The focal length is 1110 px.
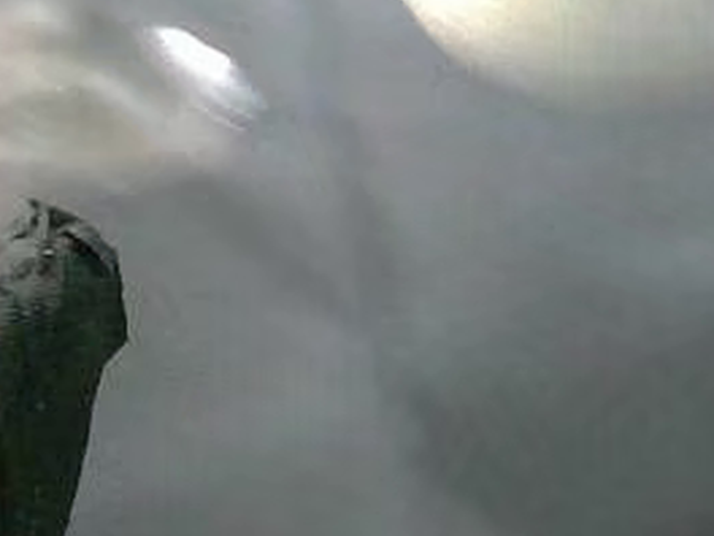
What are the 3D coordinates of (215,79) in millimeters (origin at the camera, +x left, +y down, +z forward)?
(40, -54, 307)

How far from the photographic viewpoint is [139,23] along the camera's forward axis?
1.116 ft

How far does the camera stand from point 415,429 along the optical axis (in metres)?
0.210

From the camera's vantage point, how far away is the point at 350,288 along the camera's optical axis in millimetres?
240

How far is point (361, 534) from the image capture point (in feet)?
0.651

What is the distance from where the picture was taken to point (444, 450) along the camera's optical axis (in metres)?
0.205

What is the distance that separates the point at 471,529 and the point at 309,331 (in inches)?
2.37

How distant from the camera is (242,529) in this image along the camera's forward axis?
204 mm

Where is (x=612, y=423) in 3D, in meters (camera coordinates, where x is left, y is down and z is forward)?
(-0.046, 0.028, 0.199)

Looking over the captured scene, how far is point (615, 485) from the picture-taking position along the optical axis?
0.625 ft

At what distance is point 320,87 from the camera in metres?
0.293

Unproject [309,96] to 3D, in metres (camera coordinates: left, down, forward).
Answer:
(0.013, -0.047, 0.291)

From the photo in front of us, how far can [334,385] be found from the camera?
223 millimetres
